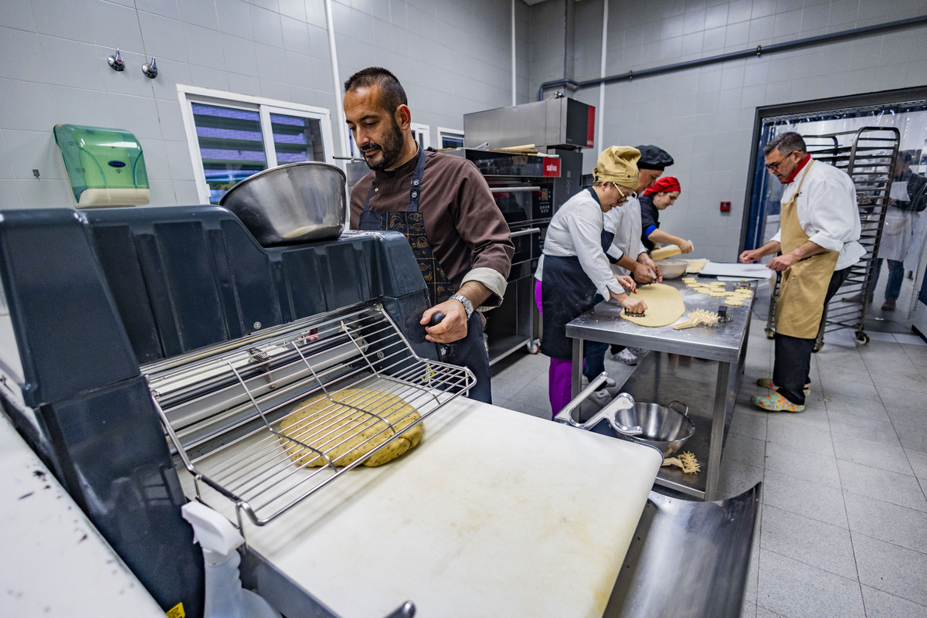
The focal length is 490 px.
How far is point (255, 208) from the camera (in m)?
0.815
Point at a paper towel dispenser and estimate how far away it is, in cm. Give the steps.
Position in the image: (103, 165)
Edges: (55, 125), (147, 202)
Span in the image = sqrt((147 - 55)**2 + (202 - 125)**2) = 120 px
Physical span ~ 44.1 cm
Distance from the camera = focal length * physical span / span in the image = 490 * 44.1 / 120 = 180.1 cm
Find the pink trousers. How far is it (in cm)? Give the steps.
Position in the image: (556, 371)
Edges: (538, 281), (562, 408)
Span in the image = sqrt((562 - 538)**2 + (408 - 281)**2) = 129 px
Physical span ~ 58.8 cm
Distance from the camera = focal length * physical span / span in the image = 490 * 58.8 / 129 = 223.3 cm
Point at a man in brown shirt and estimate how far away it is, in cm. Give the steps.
Position in the image: (430, 217)
Edges: (363, 69), (488, 400)
Span in the image = sqrt((488 - 363)**2 + (400 - 69)**2) = 354 px
Physical span ~ 99.9 cm
Distance from the camera = focal length * physical span / span in the image = 490 * 99.9 / 354 = 138.3 cm
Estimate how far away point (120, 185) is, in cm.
184.3
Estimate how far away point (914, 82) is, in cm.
311.5
